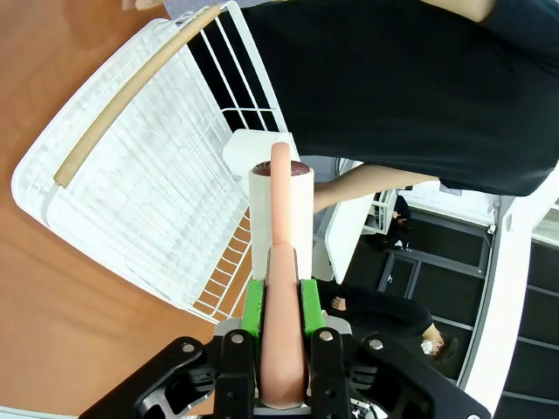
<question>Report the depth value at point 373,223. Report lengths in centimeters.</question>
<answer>471.6</answer>
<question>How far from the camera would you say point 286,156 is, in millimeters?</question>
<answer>168</answer>
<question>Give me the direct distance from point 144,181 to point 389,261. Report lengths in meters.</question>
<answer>5.036</answer>
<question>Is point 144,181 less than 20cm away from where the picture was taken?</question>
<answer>no</answer>
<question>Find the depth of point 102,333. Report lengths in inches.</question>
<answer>16.2</answer>
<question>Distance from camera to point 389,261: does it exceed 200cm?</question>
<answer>yes</answer>
